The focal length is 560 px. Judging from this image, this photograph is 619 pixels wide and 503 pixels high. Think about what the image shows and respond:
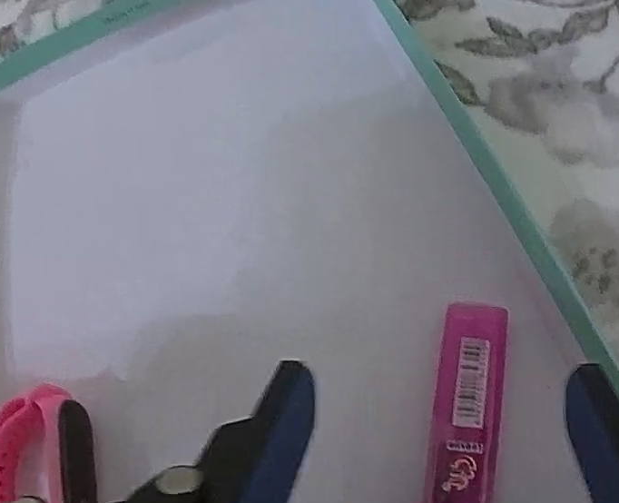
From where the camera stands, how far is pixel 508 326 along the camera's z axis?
0.166m

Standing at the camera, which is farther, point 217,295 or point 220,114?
point 220,114

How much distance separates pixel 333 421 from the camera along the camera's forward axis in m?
0.165

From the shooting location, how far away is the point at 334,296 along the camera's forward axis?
0.184m

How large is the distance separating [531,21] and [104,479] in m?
0.260

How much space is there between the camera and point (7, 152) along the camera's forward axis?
0.857 ft

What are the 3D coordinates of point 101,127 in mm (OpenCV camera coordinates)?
(-101, -56, 249)

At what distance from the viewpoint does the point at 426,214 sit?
0.190 meters

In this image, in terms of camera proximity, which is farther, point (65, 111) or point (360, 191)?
point (65, 111)

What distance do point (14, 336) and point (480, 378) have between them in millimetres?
181

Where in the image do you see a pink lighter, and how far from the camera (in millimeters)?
[459,438], 143 millimeters

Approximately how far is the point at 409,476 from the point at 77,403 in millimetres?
112

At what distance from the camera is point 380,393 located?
0.544 feet

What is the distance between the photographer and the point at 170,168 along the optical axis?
0.744 ft

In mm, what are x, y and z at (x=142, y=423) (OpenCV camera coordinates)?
(-59, 58, 179)

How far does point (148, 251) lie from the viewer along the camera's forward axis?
0.689ft

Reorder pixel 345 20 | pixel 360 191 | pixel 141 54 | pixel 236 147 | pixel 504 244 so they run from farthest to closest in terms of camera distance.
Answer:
pixel 141 54 → pixel 345 20 → pixel 236 147 → pixel 360 191 → pixel 504 244

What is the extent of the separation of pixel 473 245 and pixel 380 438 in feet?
0.231
